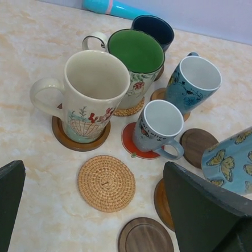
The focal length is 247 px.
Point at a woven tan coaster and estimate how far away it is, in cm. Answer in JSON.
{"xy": [107, 183], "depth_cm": 41.6}
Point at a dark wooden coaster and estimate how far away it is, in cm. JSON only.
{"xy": [145, 246], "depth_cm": 37.8}
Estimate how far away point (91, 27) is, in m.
0.60
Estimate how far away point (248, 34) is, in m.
0.69
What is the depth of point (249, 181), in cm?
31.9
